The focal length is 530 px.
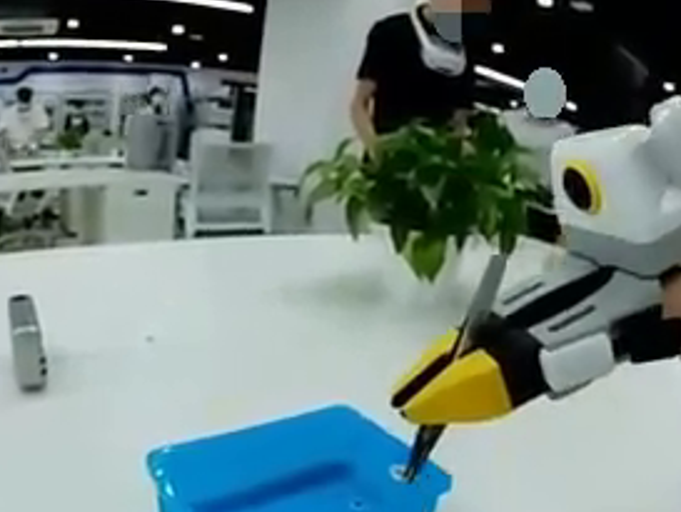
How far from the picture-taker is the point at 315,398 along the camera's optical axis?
51.6 cm

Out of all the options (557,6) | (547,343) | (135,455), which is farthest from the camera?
(557,6)

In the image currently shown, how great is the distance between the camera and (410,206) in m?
0.79

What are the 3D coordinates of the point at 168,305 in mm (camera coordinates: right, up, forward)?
(-250, -69, 736)

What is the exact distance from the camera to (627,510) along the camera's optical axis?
358 mm

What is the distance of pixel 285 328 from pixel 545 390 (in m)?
0.51

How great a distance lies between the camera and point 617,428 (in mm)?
505

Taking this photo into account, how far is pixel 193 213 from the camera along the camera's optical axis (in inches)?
110.80

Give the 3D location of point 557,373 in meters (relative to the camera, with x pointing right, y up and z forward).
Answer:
(0.094, -0.048, 0.210)

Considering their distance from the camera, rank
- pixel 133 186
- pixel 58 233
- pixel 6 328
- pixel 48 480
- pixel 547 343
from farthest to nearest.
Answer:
pixel 58 233
pixel 133 186
pixel 6 328
pixel 48 480
pixel 547 343

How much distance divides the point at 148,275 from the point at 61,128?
4870 mm

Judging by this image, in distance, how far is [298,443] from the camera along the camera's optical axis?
1.219ft

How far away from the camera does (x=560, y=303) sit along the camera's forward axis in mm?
250

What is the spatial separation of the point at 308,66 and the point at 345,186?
2.67 meters

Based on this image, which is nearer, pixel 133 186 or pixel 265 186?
pixel 133 186

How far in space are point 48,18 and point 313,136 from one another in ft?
11.94

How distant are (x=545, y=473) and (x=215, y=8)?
18.015ft

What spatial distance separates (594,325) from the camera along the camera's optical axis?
0.21 m

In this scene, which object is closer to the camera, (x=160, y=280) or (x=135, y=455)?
(x=135, y=455)

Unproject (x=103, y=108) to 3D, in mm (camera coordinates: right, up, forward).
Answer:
(-2457, 1621, 5014)

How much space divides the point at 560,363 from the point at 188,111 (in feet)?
18.55

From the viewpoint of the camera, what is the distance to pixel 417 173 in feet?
2.50

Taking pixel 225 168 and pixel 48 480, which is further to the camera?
pixel 225 168
